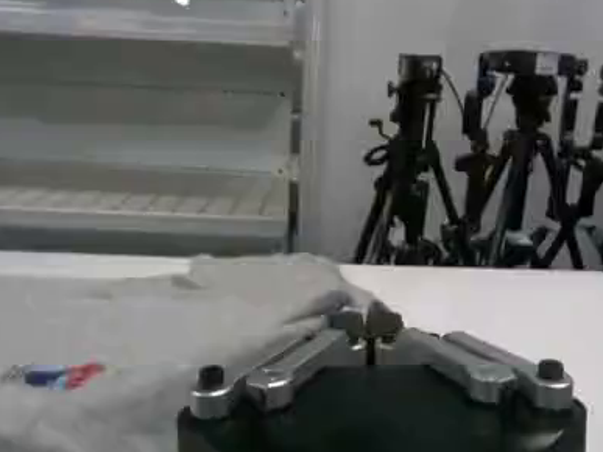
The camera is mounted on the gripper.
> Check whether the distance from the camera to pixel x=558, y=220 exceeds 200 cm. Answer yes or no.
no
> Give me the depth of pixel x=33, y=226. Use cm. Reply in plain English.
From the lens, pixel x=33, y=226 is about 106.4 cm away.
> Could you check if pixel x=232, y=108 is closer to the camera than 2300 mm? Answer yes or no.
yes
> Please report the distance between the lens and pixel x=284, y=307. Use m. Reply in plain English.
The camera is separated from pixel x=284, y=307 by 0.518 m.
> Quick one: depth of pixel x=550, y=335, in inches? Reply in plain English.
The estimated depth of pixel x=550, y=335 from the camera is 19.5 in.
